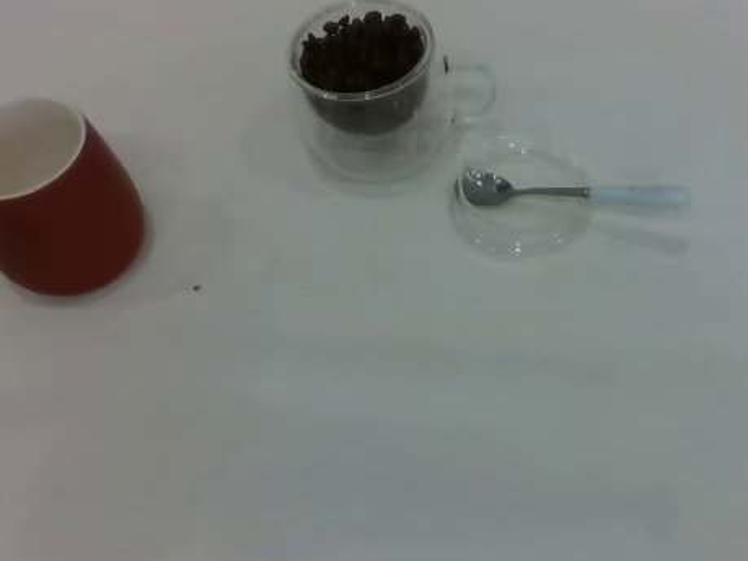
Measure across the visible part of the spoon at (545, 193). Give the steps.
Actual size ≈ 13.6 cm
Edges: (461, 186), (687, 205)
Apparent size = √((687 − 461)² + (205 − 186)²) = 227 px
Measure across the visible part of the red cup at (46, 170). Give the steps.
Actual size ≈ 10.9 cm
Edges: (46, 100), (46, 294)
Apparent size = 294 − 100 = 194 px
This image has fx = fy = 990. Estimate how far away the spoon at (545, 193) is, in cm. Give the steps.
Depth = focal length × actual size / apparent size = 990 × 13.6 / 227 = 59.3 cm
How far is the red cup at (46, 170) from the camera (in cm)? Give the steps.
Depth = focal length × actual size / apparent size = 990 × 10.9 / 194 = 55.6 cm
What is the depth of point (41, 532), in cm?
51.2
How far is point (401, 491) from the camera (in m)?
0.51
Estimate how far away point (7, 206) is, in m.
0.52
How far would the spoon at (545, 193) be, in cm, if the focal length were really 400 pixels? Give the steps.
Depth = focal length × actual size / apparent size = 400 × 13.6 / 227 = 24.0 cm
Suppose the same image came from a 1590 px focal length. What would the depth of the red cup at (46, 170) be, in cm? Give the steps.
Depth = focal length × actual size / apparent size = 1590 × 10.9 / 194 = 89.3 cm
